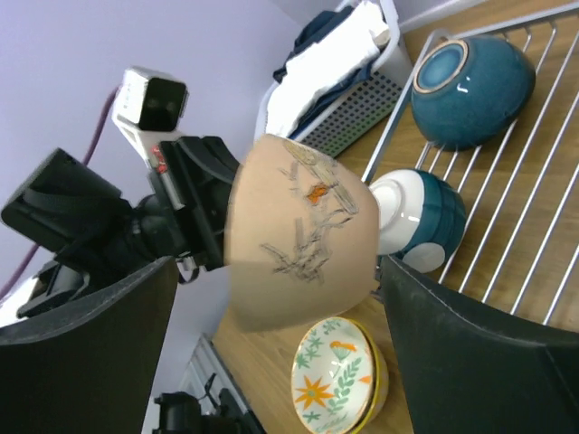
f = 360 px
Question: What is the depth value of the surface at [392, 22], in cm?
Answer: 48.3 cm.

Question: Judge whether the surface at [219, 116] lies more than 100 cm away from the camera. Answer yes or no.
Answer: No.

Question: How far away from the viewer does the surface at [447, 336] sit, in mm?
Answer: The surface at [447, 336] sits about 85 mm away.

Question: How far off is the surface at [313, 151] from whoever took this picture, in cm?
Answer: I'd say 18.1 cm.

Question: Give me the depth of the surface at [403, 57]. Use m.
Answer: I'd estimate 0.497 m.

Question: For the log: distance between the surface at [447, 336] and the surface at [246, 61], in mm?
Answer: I'd say 799 mm.

